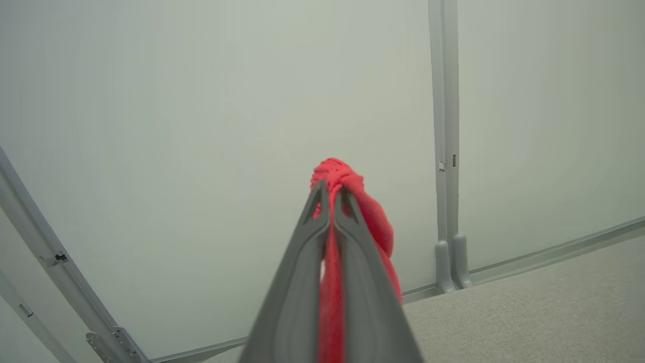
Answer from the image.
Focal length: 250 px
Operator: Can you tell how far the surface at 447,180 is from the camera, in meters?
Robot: 0.560
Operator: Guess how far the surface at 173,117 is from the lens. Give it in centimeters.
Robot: 44.2
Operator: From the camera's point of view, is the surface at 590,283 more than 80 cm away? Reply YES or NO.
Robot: NO
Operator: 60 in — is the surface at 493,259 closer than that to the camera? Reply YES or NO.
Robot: YES
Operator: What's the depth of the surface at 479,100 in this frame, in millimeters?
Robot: 506
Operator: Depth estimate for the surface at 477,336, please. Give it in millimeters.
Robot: 323
